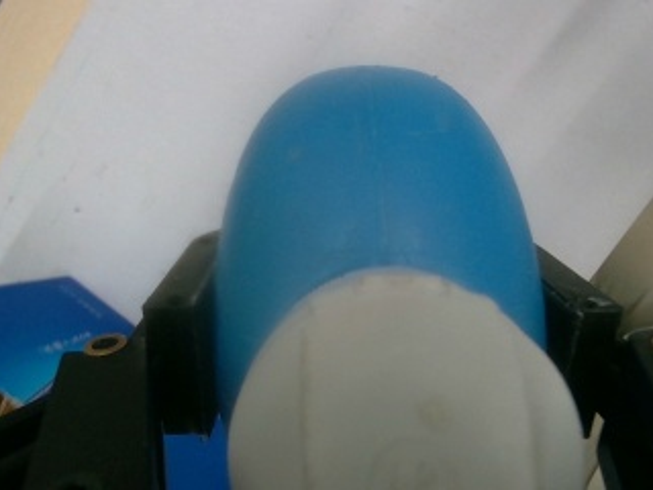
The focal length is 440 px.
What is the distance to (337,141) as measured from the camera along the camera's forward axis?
8.0 cm

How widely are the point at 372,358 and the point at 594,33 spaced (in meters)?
0.415

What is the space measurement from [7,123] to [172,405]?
480 mm

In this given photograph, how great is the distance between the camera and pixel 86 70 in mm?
399

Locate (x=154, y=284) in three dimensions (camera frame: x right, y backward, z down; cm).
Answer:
(-16.0, -40.4, 3.7)

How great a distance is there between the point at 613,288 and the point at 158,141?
0.508 m

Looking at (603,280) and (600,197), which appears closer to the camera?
(600,197)

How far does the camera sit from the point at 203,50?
389 millimetres

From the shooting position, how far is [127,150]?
15.74 inches

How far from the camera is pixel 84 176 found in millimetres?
405

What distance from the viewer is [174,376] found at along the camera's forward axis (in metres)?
0.075

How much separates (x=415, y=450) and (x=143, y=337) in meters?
0.047

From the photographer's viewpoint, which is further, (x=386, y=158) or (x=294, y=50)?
(x=294, y=50)

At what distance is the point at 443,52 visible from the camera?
0.371 m

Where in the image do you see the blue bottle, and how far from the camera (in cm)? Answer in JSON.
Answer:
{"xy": [380, 215], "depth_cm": 7.2}

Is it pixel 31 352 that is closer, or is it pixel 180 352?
pixel 180 352

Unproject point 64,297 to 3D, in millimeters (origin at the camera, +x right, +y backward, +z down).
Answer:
(-227, -374, 45)

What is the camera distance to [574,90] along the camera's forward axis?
0.364 m
